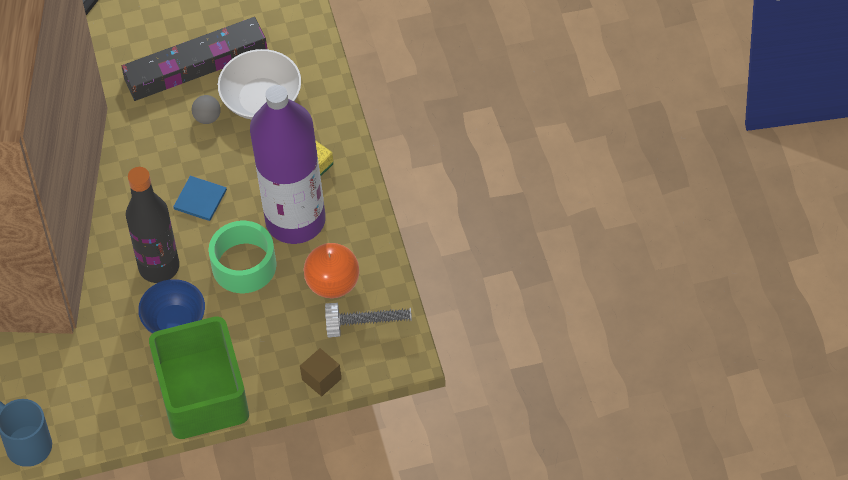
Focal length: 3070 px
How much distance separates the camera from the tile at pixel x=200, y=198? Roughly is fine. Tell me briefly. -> Depth: 15 feet.
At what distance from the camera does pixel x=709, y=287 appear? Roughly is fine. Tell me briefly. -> 17 feet.
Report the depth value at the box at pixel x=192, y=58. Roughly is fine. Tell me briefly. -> The depth is 15 feet.
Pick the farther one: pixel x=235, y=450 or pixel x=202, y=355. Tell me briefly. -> It would be pixel x=235, y=450.
